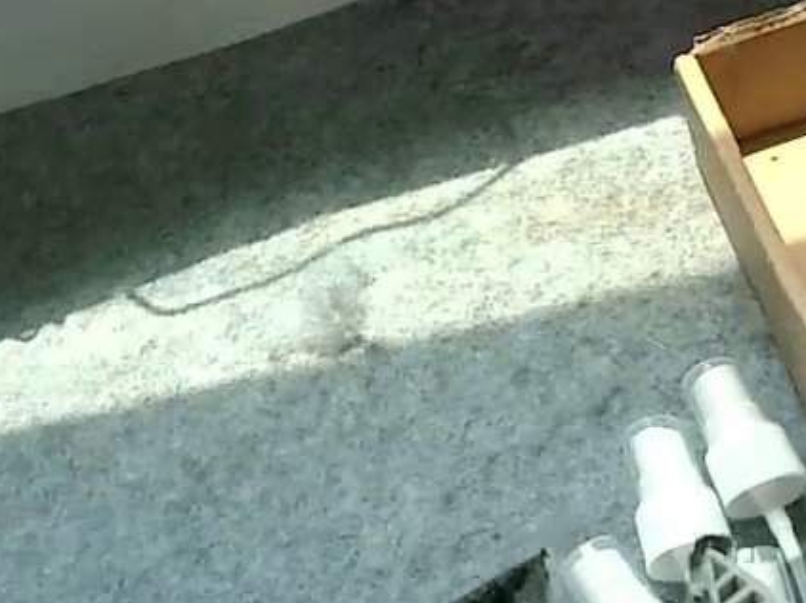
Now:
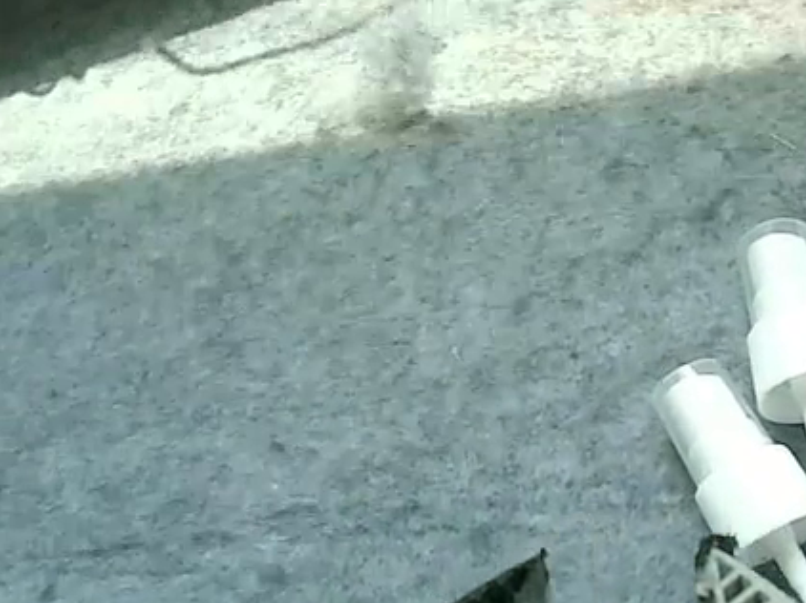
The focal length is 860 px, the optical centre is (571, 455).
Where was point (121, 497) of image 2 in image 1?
out of view
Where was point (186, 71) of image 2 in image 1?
[154, 313]
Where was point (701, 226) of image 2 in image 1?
[596, 420]
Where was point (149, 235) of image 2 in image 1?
[125, 459]
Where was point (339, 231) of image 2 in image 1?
[291, 445]
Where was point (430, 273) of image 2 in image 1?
[371, 476]
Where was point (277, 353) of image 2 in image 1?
[240, 556]
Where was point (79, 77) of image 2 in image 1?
[59, 323]
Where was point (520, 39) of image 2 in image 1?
[437, 271]
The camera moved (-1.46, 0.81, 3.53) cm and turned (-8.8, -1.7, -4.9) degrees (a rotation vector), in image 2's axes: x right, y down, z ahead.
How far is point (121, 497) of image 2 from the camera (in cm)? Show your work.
Same point in image 1: out of view, so can't triangulate
Estimated depth ≈ 22.0 cm
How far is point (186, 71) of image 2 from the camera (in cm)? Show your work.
Same point in image 1: (154, 313)
Lens distortion: small
Corrected for the turn = (154, 313) rotated by (8.8, 1.7, 4.9) degrees = (188, 140)
Shift in y = 140 - 71 = 69 px
Pixels from centre = 140 - 455 = -315 px
Depth = (focal length · move down - pixels from centre · move ahead) / shift = (860 · 0.81 - (-315) · 3.53) / 69 = (696.6 - (-1111.95)) / 69 = 1808.55 / 69 = 26.2 cm
